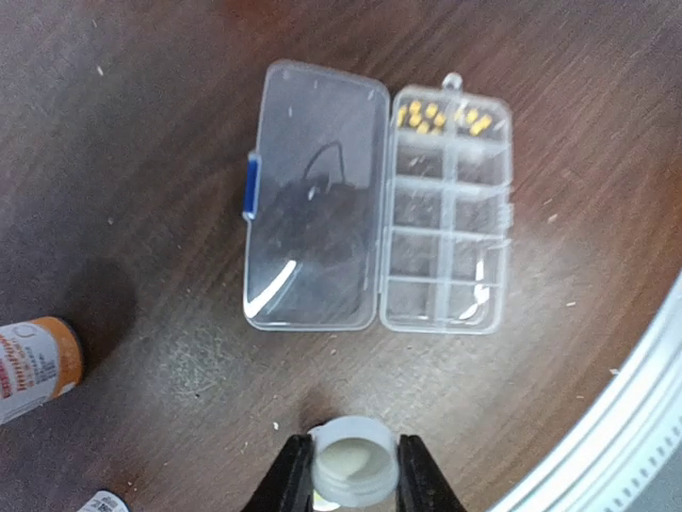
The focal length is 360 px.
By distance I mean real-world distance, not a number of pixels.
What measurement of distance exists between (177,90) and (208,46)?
1.37 inches

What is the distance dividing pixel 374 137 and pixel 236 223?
3.51 inches

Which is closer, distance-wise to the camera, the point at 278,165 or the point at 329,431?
the point at 329,431

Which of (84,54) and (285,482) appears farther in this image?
(84,54)

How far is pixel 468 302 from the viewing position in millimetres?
182

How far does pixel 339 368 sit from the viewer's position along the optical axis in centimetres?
19.5

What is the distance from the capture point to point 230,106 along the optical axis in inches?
7.44

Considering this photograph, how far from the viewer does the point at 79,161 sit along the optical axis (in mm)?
188

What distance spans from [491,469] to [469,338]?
96 mm

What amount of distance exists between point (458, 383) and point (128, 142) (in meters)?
0.251

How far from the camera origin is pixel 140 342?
192 millimetres

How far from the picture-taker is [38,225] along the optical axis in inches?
7.42

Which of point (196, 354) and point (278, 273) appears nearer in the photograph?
point (278, 273)

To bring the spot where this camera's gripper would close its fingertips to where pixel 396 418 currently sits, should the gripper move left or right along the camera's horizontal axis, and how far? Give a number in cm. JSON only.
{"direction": "right", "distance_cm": 2.6}

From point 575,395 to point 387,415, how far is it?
0.426 ft

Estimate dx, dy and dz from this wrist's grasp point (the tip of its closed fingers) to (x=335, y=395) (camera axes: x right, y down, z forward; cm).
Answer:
(-1.0, 2.0, 10.2)

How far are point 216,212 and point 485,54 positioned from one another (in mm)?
191

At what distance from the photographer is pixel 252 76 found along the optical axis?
0.189 metres

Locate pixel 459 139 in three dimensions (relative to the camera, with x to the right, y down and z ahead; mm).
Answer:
(58, -68, 178)

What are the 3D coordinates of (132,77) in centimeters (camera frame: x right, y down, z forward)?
(-14.6, -12.6, 18.7)

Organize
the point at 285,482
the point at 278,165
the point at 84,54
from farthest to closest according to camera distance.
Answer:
the point at 84,54, the point at 278,165, the point at 285,482

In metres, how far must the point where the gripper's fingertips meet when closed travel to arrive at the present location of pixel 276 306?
0.090

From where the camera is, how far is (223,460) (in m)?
0.196

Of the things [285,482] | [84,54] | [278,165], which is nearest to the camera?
[285,482]

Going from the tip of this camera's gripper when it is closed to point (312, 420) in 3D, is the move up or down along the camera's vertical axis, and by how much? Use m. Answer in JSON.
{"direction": "down", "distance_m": 0.036}

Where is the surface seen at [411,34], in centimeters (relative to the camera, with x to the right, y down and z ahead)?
(3.8, -14.4, 18.9)

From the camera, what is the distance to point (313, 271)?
181 millimetres
